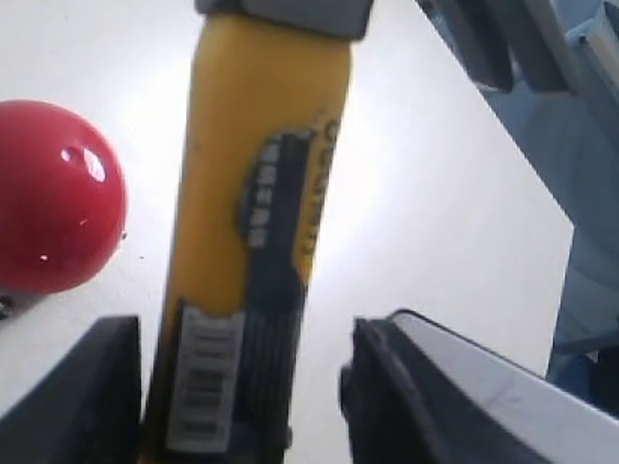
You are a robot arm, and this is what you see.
the surface at <607, 207> z-depth: 257.8 centimetres
front-most of the surface at <123, 463>, the surface at <101, 310>: the surface at <123, 463>
farther from camera (the surface at <505, 170> vs the red button near <24, 197>): the surface at <505, 170>
the surface at <62, 35> / the red button near <24, 197> distance: 17.6 centimetres
the surface at <233, 413> depth estimate: 10.7 centimetres
